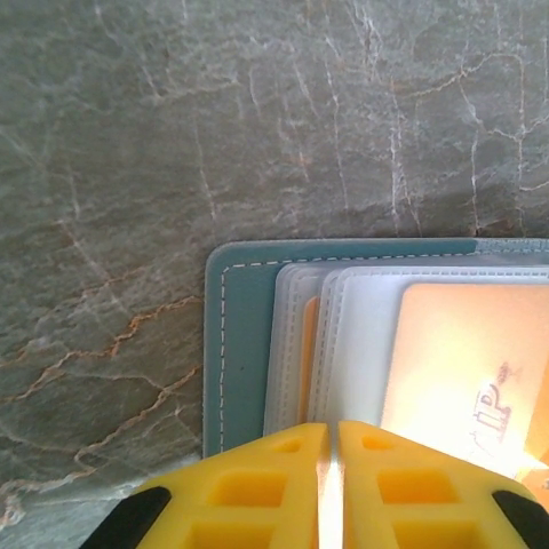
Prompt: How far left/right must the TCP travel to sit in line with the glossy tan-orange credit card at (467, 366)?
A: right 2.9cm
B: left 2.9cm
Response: A

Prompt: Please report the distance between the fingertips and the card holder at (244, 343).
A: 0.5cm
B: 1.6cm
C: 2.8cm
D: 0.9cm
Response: C

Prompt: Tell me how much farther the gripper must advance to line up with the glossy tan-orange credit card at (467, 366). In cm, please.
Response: 0.9cm

